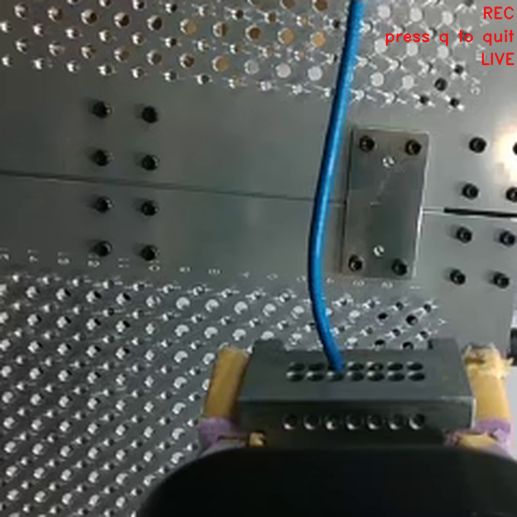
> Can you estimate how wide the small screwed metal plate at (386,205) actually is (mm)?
49
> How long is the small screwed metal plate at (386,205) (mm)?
97
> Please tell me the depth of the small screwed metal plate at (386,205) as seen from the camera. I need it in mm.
429
